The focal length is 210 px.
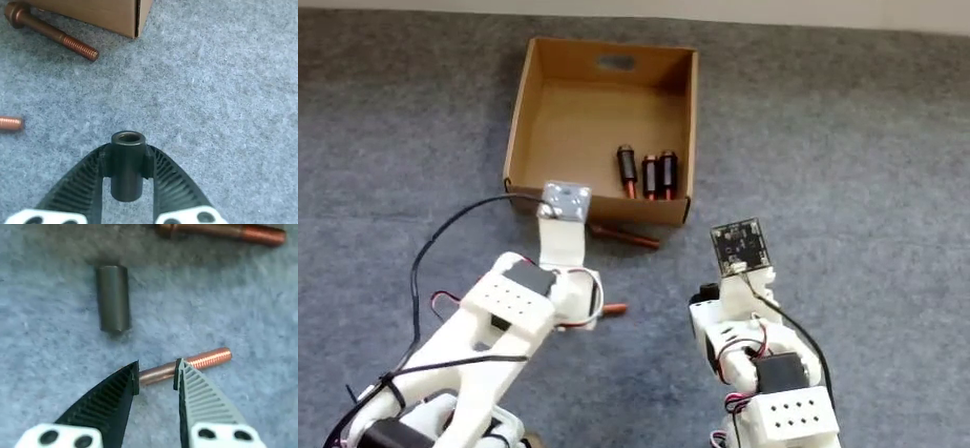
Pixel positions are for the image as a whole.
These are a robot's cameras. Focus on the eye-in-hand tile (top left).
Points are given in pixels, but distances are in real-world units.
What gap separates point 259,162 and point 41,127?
159mm

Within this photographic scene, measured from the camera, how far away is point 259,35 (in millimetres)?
175

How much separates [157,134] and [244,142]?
6.5 centimetres

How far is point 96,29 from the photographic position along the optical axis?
16.6 cm

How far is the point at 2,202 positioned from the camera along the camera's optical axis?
138 mm

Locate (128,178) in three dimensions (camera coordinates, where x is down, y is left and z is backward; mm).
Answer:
(35, 13, -111)

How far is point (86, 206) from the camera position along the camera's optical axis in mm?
80

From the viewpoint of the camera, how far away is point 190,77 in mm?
163

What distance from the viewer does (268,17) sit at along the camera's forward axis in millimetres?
179

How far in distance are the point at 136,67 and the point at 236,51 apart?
3.23 inches

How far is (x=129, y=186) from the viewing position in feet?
0.369

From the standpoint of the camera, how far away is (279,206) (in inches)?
5.81

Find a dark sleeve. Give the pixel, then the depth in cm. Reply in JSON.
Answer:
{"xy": [126, 182], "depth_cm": 11.1}

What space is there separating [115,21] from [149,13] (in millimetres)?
37

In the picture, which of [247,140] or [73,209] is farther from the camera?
[247,140]

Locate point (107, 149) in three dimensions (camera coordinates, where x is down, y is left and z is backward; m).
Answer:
(0.020, 0.025, -0.114)

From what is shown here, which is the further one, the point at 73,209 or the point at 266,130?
the point at 266,130

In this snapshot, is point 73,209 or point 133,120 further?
point 133,120
